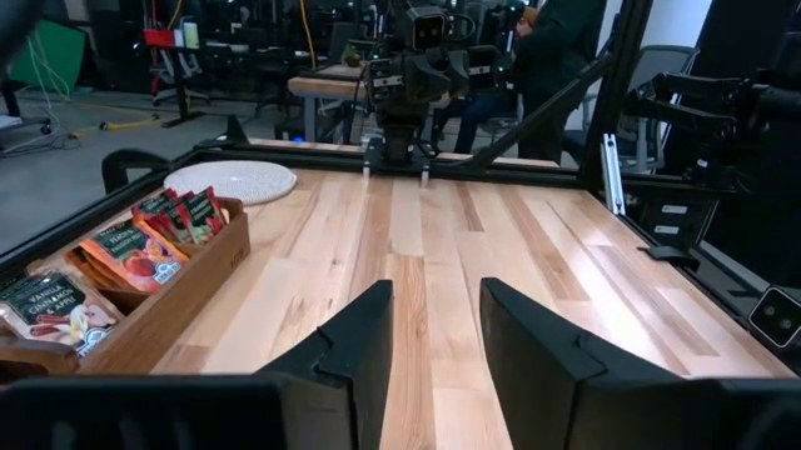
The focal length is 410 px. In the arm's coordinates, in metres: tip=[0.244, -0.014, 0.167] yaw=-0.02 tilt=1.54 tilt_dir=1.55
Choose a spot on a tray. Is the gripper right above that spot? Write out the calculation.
Tray: at (159, 313)
Spot straight below the gripper: below the image
Gap right in the image: about -0.185 m
Gap up in the image: about 0.168 m
Image right, in the arm's axes = (cos(yaw), sin(yaw)) = (cos(-0.02), sin(-0.02)) = (1.000, -0.020)
Image up, in the arm's axes = (-sin(yaw), cos(yaw)) = (0.020, 1.000)
Move = gap right * image right + gap up * image up = -0.185 * (1.000, -0.020) + 0.168 * (0.020, 1.000) = (-0.182, 0.172) m
Goal = tip + move = (0.244, -0.014) + (-0.182, 0.172) = (0.062, 0.158) m
Length of the move = sqrt((-0.182)^2 + 0.172^2) = 0.250 m
Lined up (within 0.02 m)? 0.250 >= 0.02, so no
